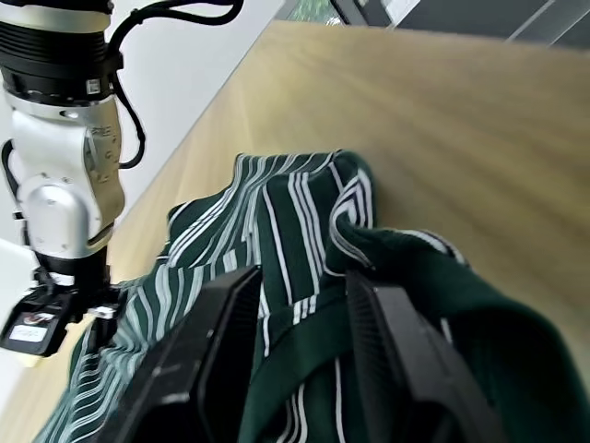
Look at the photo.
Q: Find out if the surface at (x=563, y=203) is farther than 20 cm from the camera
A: No
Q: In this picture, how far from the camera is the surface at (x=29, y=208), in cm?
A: 20.5 cm or so.
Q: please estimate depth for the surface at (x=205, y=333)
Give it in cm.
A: Estimated at 6.2 cm.
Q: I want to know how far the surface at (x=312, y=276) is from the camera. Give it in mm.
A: Looks like 154 mm.
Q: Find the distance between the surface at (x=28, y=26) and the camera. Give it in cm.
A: Looks like 14.2 cm.
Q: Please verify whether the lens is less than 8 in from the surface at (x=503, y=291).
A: Yes
